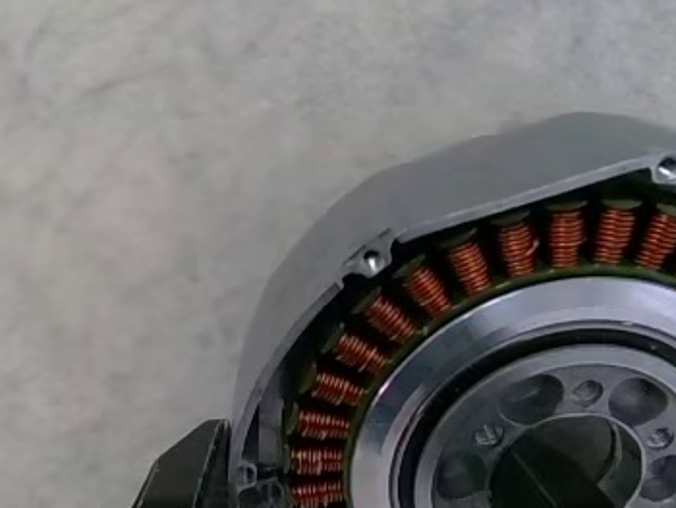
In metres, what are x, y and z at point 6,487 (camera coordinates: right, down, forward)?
(-0.057, 0.040, 0.123)

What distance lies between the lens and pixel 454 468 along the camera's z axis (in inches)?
3.69

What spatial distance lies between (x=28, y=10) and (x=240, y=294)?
0.054m

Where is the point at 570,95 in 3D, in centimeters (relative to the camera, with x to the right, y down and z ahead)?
(3.8, -2.6, 13.3)

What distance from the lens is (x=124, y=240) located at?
120 mm

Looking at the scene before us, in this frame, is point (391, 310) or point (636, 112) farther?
point (636, 112)

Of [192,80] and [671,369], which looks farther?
[192,80]

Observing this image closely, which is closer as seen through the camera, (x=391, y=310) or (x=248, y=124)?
(x=391, y=310)

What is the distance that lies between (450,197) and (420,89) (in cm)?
4.2

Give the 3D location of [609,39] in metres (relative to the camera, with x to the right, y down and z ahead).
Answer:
(0.045, -0.035, 0.135)

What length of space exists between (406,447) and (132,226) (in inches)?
2.26

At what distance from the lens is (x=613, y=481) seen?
99mm

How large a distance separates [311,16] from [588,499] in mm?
83

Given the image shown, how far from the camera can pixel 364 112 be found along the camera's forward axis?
126 millimetres

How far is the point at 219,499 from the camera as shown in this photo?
0.278 feet

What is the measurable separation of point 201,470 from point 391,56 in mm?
75

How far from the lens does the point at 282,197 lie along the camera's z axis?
124 millimetres

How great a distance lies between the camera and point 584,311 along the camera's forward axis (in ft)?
0.287

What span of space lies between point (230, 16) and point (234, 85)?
0.035 feet

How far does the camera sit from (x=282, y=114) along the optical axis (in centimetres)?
12.4

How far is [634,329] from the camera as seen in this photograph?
0.089m
